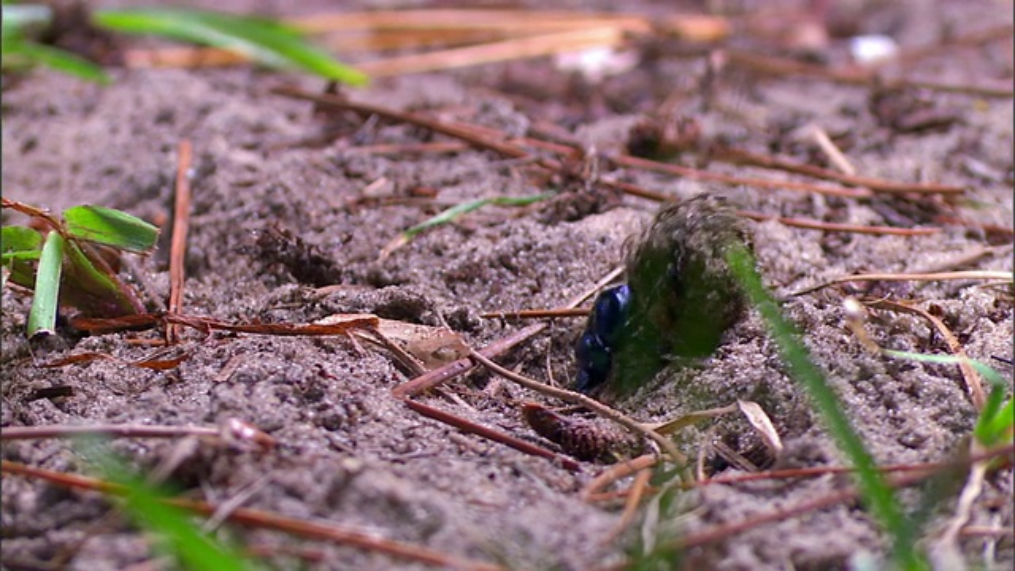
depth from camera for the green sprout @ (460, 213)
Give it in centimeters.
about 20.9 centimeters
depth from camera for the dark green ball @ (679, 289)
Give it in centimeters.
about 18.2 centimeters
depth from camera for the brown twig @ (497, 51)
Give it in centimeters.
about 30.3 centimeters
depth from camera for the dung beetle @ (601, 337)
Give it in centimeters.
about 18.3 centimeters
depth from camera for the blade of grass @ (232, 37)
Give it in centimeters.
about 26.3 centimeters
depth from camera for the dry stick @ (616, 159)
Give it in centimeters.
about 23.2 centimeters
